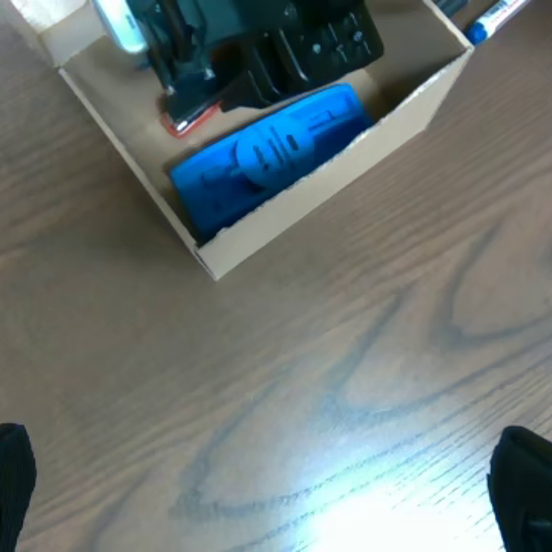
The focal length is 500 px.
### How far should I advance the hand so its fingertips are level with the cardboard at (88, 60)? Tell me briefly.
Roughly 24.5 cm.

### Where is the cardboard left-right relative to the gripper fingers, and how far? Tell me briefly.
Approximately 9.8 cm left.

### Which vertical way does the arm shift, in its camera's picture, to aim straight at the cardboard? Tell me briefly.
Needs to go up.

